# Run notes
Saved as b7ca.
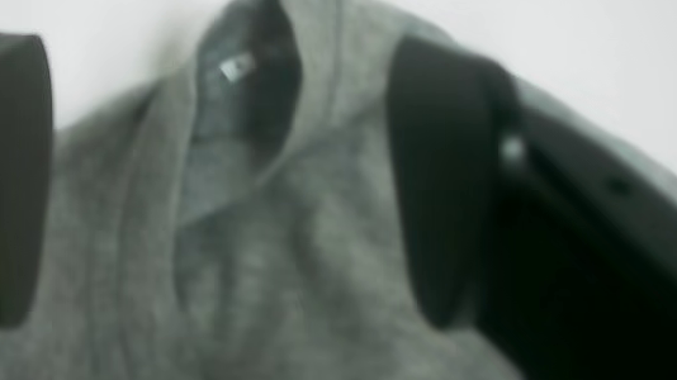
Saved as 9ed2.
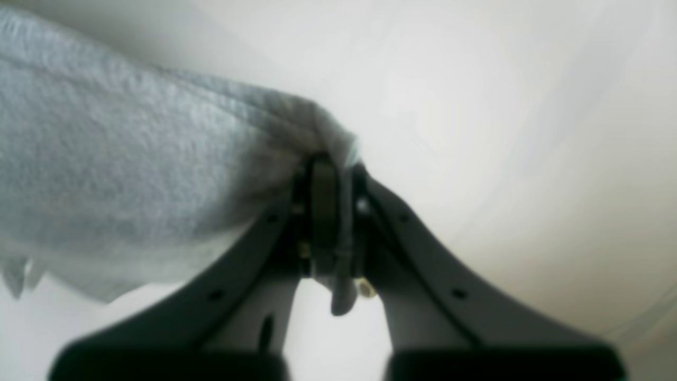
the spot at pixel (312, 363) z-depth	48.7 centimeters.
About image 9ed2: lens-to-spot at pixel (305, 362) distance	48.5 centimeters.
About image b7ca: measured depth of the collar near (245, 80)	25.9 centimeters.
